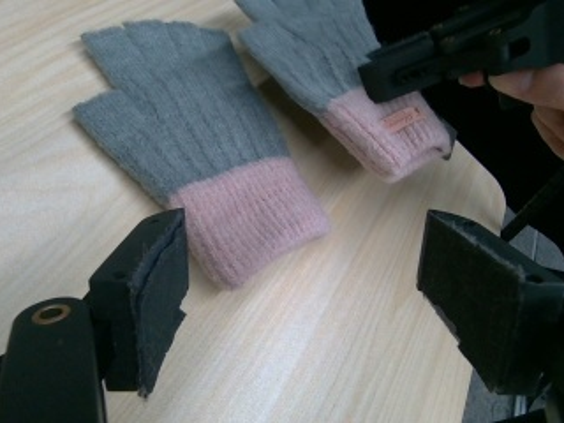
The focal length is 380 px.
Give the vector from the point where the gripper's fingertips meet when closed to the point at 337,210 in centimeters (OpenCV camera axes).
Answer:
(2.8, -0.8, 12.9)

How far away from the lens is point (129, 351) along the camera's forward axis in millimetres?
70

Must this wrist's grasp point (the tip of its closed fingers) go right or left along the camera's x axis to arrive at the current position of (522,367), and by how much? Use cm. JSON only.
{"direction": "right", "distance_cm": 3.8}

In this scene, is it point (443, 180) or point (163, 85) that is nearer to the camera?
point (163, 85)

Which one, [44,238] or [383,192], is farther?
[383,192]

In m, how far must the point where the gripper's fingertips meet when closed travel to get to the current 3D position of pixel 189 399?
0.094

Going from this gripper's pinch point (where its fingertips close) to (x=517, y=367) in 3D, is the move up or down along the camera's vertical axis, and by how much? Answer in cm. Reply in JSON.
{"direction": "down", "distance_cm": 2.2}

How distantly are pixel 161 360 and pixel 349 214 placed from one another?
0.182 metres

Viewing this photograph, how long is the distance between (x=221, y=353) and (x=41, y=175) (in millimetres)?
112

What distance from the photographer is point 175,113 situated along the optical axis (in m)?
0.202

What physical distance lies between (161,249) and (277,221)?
113mm

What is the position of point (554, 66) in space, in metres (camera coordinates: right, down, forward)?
(0.126, -0.067, 0.179)

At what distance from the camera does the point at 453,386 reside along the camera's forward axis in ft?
0.748

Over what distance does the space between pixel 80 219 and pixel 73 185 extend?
0.017 m

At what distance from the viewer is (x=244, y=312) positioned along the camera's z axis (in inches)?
7.26

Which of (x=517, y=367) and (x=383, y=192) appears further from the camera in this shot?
(x=383, y=192)

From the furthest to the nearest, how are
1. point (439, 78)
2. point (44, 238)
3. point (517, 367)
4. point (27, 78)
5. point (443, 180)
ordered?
point (443, 180)
point (439, 78)
point (27, 78)
point (44, 238)
point (517, 367)

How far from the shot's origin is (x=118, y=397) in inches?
5.71

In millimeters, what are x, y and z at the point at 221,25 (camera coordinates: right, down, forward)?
(-42, -129, 264)

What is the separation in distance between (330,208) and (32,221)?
159 mm

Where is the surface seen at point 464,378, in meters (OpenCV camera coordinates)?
(0.111, 0.102, 0.235)

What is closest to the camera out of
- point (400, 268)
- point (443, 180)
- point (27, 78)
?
point (27, 78)

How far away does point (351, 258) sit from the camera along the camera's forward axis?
9.14 inches

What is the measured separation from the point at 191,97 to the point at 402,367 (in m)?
0.192

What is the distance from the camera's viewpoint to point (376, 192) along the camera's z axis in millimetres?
268

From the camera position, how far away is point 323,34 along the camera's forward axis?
23.5 centimetres

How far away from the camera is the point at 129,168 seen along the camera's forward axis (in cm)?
17.9
